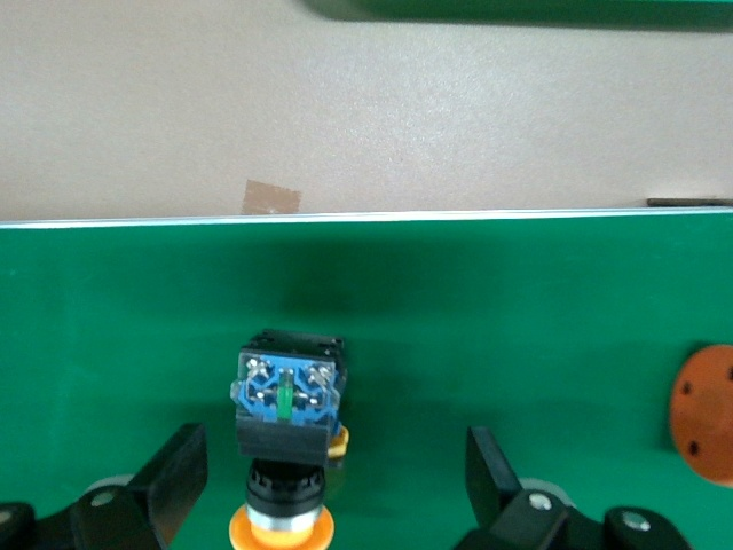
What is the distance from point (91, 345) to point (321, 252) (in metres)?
0.101

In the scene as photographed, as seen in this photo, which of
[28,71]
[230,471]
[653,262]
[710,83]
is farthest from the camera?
[28,71]

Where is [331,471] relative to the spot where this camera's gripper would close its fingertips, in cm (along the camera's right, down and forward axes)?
(-0.4, 1.9, 1.4)

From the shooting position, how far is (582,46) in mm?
207

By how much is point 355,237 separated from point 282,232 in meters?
0.027

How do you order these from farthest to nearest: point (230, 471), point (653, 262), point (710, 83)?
point (710, 83)
point (230, 471)
point (653, 262)

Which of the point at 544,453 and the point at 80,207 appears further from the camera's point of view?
the point at 80,207

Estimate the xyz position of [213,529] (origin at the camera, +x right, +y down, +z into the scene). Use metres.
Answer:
(-0.066, 0.107, 0.187)

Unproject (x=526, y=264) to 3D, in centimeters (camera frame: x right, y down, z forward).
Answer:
(5.6, -0.5, 15.8)

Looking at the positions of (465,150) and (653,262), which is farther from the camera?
(465,150)

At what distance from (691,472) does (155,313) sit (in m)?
0.215

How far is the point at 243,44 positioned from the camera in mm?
217

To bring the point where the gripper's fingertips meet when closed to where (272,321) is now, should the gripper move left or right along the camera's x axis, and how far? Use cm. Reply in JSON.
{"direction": "left", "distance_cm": 2.6}

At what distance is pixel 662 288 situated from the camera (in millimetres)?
156

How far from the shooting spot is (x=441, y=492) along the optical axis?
0.579ft

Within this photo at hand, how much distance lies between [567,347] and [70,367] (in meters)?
0.195

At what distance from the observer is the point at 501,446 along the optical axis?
0.171 meters

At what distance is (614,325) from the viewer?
0.160 meters

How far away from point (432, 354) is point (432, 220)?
50 millimetres

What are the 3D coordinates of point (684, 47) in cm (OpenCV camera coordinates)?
(14.6, -10.6, 20.4)

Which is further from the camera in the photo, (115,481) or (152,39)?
(152,39)

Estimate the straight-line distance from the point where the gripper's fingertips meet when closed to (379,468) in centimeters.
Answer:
2.6

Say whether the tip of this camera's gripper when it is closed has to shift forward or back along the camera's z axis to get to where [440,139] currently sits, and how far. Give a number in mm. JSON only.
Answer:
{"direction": "forward", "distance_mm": 56}

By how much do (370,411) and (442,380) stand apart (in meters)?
0.031

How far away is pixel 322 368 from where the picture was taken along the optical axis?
5.45 inches

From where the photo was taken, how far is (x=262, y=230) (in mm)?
162

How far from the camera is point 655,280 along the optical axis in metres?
0.156
